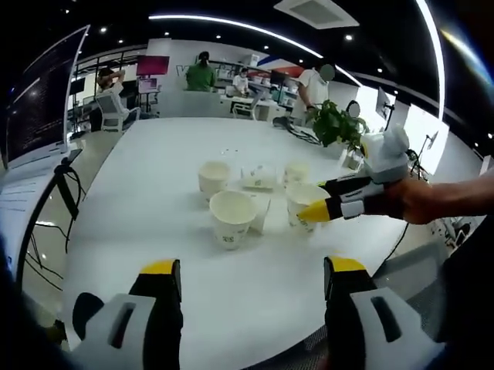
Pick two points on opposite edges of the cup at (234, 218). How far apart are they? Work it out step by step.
Physical span ≈ 6.1 cm
Endpoints: (214, 222), (255, 215)
Span in the image = sqrt((255 - 214)^2 + (222 - 215)^2) = 42 px
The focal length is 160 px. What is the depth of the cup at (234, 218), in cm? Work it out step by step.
Depth = focal length * physical span / span in the image = 160 * 6.1 / 42 = 23.2 cm
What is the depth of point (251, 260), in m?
0.26
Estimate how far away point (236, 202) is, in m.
0.26
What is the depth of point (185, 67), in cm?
327.3
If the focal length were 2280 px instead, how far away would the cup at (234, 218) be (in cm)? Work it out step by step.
Depth = focal length * physical span / span in the image = 2280 * 6.1 / 42 = 331.1 cm
